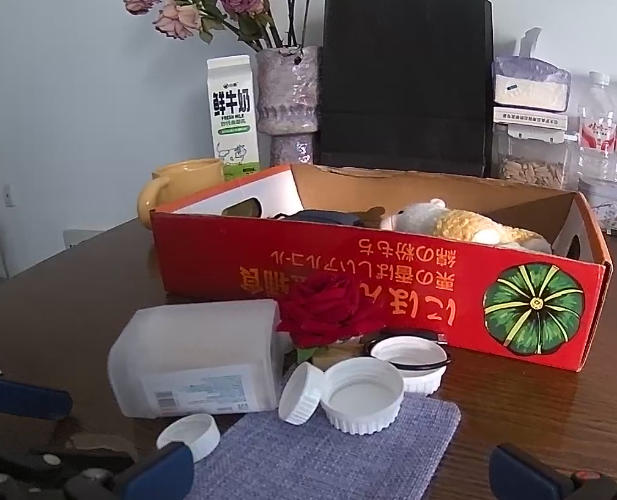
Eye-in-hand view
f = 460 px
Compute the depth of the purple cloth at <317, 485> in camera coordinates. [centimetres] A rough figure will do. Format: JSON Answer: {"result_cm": 17}
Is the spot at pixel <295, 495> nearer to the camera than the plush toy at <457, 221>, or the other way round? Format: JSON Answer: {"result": "spot at pixel <295, 495>"}
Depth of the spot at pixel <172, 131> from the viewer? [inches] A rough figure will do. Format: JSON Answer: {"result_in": 39}
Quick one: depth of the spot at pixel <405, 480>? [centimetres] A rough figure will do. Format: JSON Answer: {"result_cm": 16}
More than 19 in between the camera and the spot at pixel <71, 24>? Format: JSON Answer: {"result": true}
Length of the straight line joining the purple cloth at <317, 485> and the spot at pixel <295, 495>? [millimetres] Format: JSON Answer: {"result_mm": 10}
